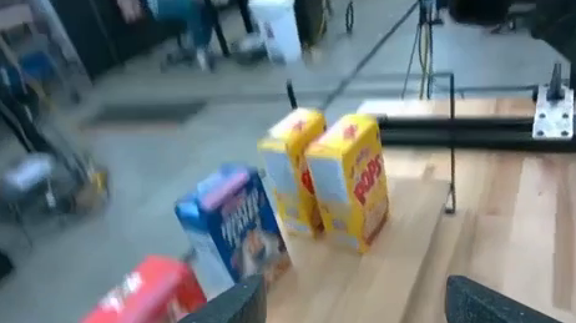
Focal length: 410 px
Prompt: the spot where the blue cereal box at (226,216) is: what camera-relative move (left/right, up/down, forward/back) gets the red box at (157,294) there?
Response: 25 millimetres right; 52 millimetres up; 85 millimetres forward.

Prompt: From the yellow box at (345,155), is the blue cereal box at (226,216) down or up in the frame?
Response: Down.

Prompt: To get to the yellow box at (345,155), must the blue cereal box at (226,216) move right or left in the picture?
Response: Right.

